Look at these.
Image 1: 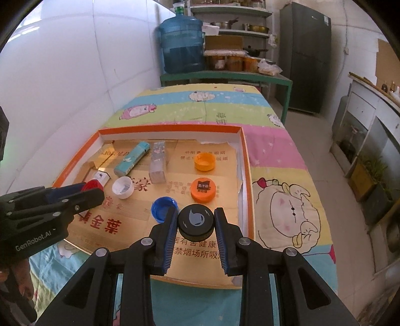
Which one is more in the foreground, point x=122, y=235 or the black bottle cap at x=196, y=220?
The black bottle cap at x=196, y=220
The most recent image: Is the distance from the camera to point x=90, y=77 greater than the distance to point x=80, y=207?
Yes
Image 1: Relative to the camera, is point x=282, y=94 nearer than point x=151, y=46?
No
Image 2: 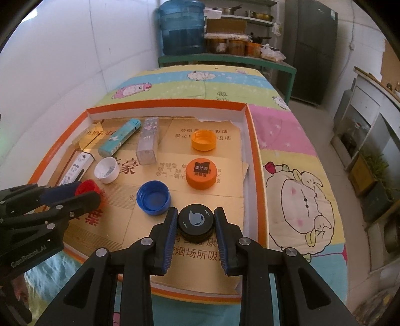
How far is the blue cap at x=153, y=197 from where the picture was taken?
5.3 in
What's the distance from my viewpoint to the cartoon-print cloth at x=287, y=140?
7.9 in
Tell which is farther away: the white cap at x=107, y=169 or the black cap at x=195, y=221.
The white cap
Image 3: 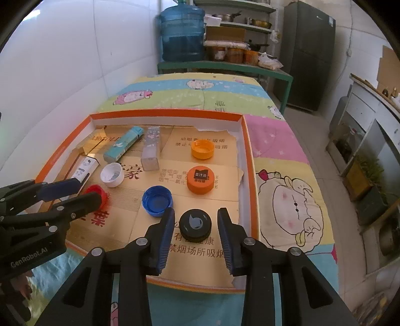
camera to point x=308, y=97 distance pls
55.7 in
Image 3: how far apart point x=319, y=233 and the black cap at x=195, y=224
5.8 in
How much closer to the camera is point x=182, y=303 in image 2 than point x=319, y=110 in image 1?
55.2 in
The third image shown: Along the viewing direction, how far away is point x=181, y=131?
9.5 in
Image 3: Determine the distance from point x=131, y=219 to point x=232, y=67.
34.9 in
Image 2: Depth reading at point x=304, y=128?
44.4 in
